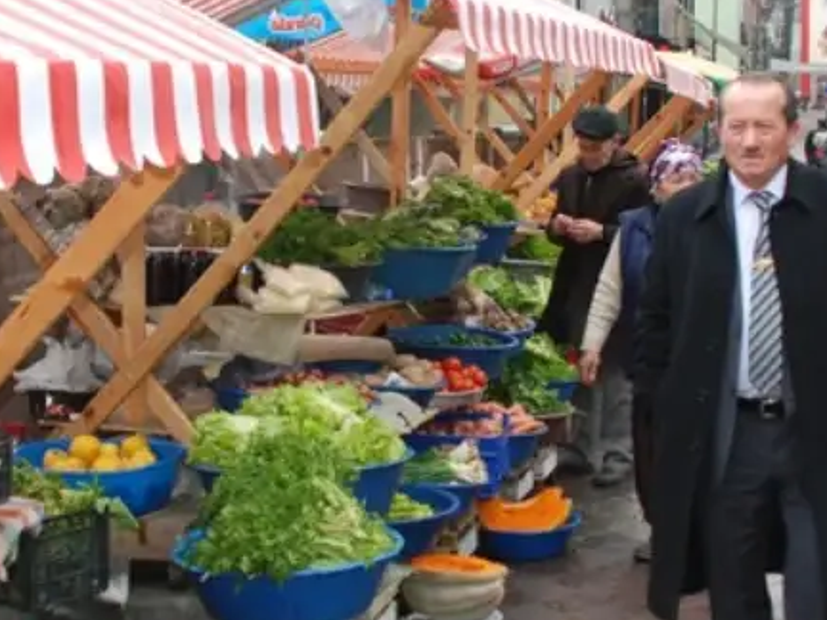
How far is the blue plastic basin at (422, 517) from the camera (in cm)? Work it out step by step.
Edges: (390, 528), (462, 498)
Real size ≈ 30.7 cm
Size in pixels = √((462 - 390)² + (528 - 498)²) = 78 px
Focal length ≈ 1700 px
Depth = focal length · real size / size in pixels = 1700 · 30.7 / 78 = 669.1 cm
